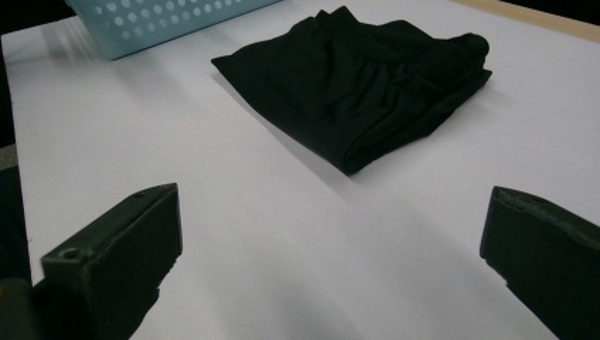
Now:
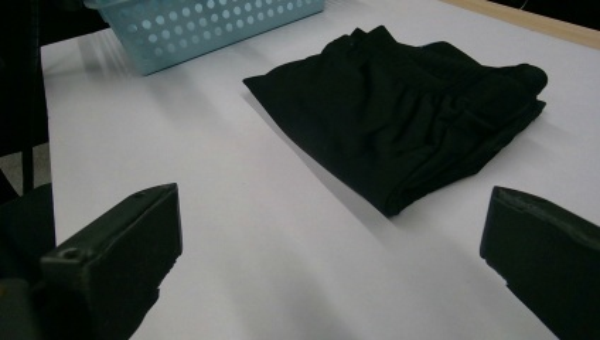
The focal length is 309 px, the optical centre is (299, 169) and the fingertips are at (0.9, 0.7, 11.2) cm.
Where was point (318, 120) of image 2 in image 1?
[283, 92]
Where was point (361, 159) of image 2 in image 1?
[321, 122]
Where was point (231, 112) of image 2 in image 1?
[199, 91]
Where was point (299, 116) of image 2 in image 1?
[265, 90]
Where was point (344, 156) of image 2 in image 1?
[306, 122]
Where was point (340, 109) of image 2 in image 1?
[304, 83]
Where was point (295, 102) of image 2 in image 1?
[261, 78]
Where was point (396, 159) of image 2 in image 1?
[353, 120]
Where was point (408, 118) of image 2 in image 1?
[366, 86]
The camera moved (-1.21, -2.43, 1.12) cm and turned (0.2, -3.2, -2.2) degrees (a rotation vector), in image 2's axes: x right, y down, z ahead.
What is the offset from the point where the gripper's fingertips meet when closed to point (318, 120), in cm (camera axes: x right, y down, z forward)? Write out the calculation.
Match in image 1: (283, 92)
Lens distortion: small
Corrected for the turn = (283, 92) rotated by (-0.2, 3.2, 2.2) degrees = (303, 93)
Parallax in y = 93 - 120 = -27 px
Pixels from centre = 93 - 169 = -76 px
Depth = (focal length · move down - pixels from centre · move ahead) / parallax = (309 · (-2.43) - (-76) · 1.12) / (-27) = (-750.87 - (-85.12)) / (-27) = -665.75 / (-27) = 24.7 cm
Right of the camera = (x - centre x) · depth / focal length = (318 - 299) · 24.7 / 309 = 1.5 cm
Down from the camera = (y - centre y) · depth / focal length = (120 - 169) · 24.7 / 309 = -3.9 cm
From the fingertips = (right, down, depth) - fingertips = (1.5, -3.9, 24.7) - (0.9, 0.7, 11.2) = (0.6, -4.6, 13.5) cm
If I closed now, would that point be between the fingertips? no
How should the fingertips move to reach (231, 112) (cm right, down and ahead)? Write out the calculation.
Match in image 1: (199, 91)
Lens distortion: small
Corrected for the turn = (199, 91) rotated by (-0.2, 3.2, 2.2) degrees = (221, 90)
Parallax in y = 90 - 112 = -22 px
Pixels from centre = 90 - 169 = -79 px
Depth = (focal length · move down - pixels from centre · move ahead) / parallax = (309 · (-2.43) - (-79) · 1.12) / (-22) = (-750.87 - (-88.48)) / (-22) = -662.39 / (-22) = 30.1 cm
Right of the camera = (x - centre x) · depth / focal length = (231 - 299) · 30.1 / 309 = -6.6 cm
Down from the camera = (y - centre y) · depth / focal length = (112 - 169) · 30.1 / 309 = -5.6 cm
From the fingertips = (right, down, depth) - fingertips = (-6.6, -5.6, 30.1) - (0.9, 0.7, 11.2) = (-7.5, -6.3, 18.9) cm
If I closed now, would that point be between the fingertips? no
